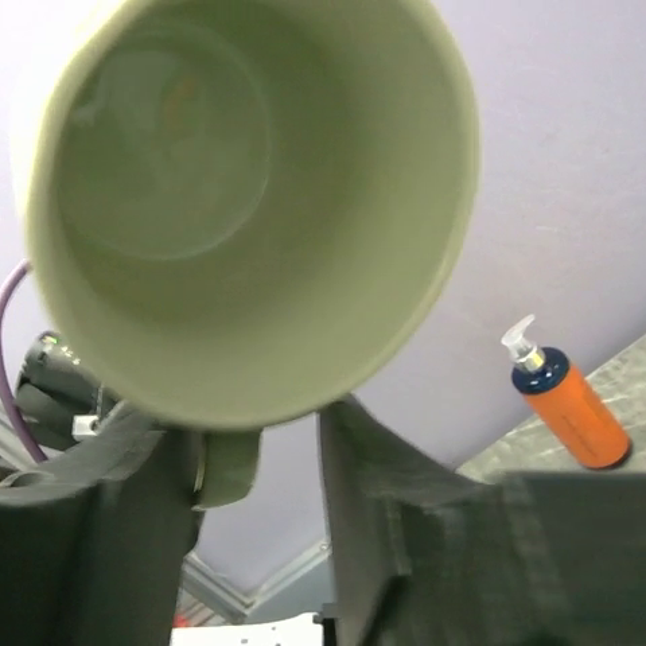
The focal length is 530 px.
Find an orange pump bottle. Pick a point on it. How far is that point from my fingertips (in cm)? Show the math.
Where the fingertips would meet: pixel (260, 386), depth ≈ 14.9 cm
Orange pump bottle: pixel (559, 405), depth ≈ 49.6 cm
Ahead = object depth − fingertip depth = 49.6 − 14.9 = 34.7 cm
Right of the fingertips ≈ 26.9 cm
Down from the fingertips ≈ 6.2 cm
Distance = √(ahead² + right² + down²) = √(34.7² + 26.9² + 6.2²) = 44.3 cm
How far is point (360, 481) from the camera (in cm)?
7.8
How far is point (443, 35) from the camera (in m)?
0.09
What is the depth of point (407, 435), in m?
0.70
